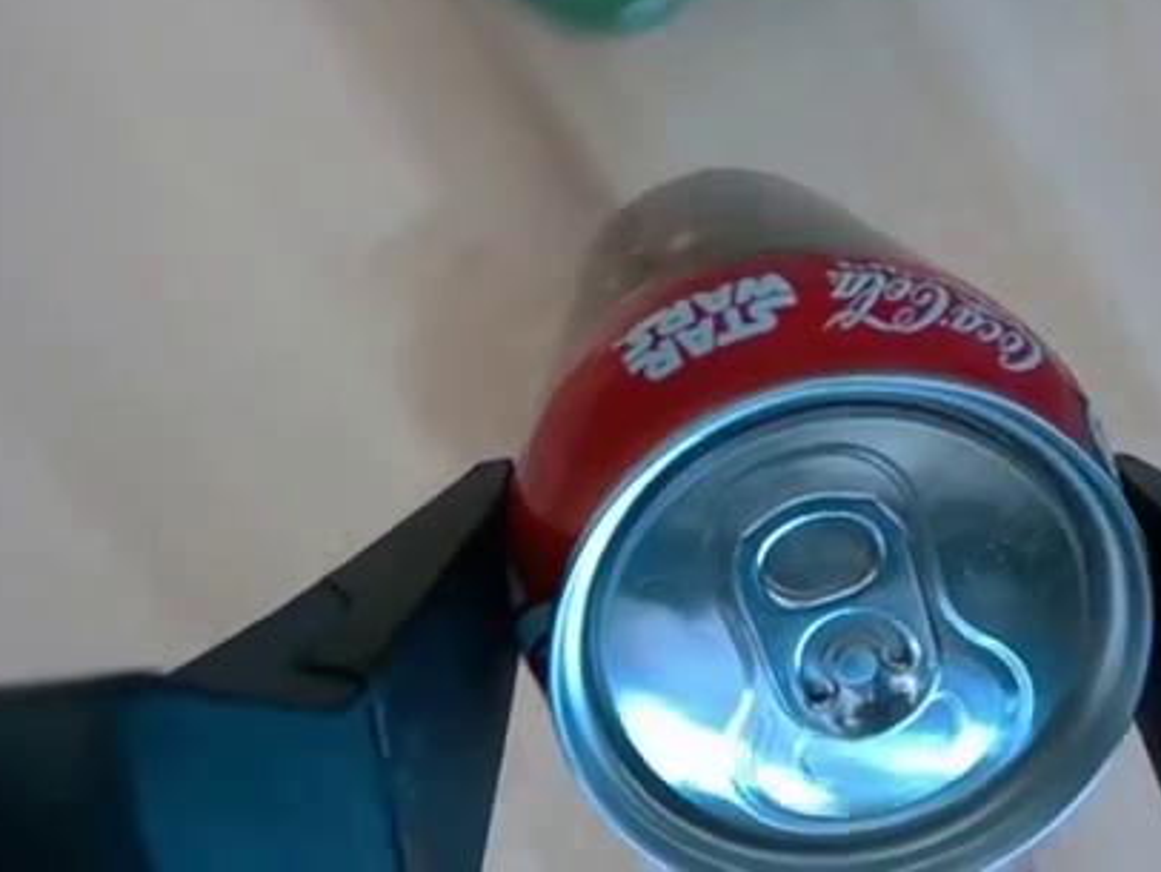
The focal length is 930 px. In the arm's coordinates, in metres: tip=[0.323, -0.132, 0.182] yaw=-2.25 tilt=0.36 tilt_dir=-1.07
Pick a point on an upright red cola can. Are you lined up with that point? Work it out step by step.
Upright red cola can: pixel (816, 556)
Going straight down, the gripper lands at: (801, 512)
Error right in the image ≈ -0.005 m
Error up in the image ≈ 0.001 m
Image right, in the arm's axes = (cos(yaw), sin(yaw)) = (cos(-2.25), sin(-2.25)) = (-0.628, -0.778)
Image up, in the arm's axes = (-sin(yaw), cos(yaw)) = (0.778, -0.628)
Move = error right * image right + error up * image up = -0.005 * (-0.628, -0.778) + 0.001 * (0.778, -0.628) = (0.004, 0.003) m
Goal = tip + move = (0.323, -0.132) + (0.004, 0.003) = (0.327, -0.129) m
Distance to move = sqrt(0.004^2 + 0.003^2) = 0.005 m
Lined up (within 0.02 m)? 0.005 < 0.02, so yes
